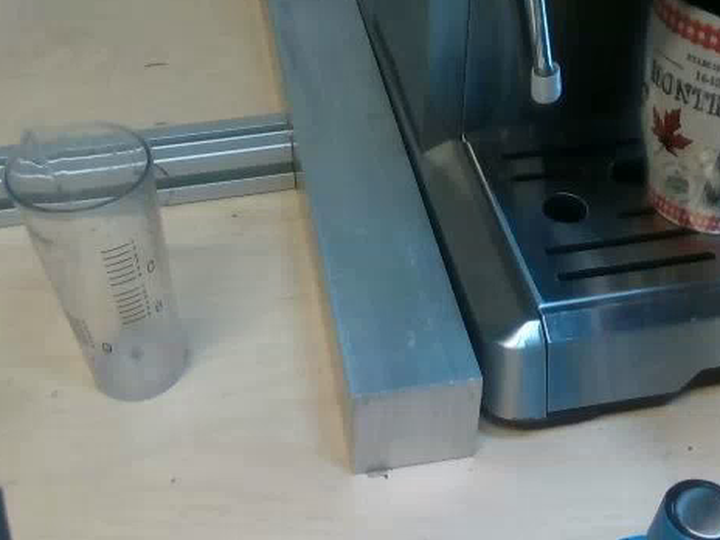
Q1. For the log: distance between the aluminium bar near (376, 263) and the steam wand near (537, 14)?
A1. 12.0 centimetres

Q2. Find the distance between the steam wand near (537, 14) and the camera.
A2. 39.0 centimetres

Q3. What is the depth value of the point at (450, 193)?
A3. 41.2 centimetres

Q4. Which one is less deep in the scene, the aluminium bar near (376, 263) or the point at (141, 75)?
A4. The aluminium bar near (376, 263)

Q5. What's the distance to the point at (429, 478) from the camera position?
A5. 36.7 centimetres

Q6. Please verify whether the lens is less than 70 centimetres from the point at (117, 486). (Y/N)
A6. Y

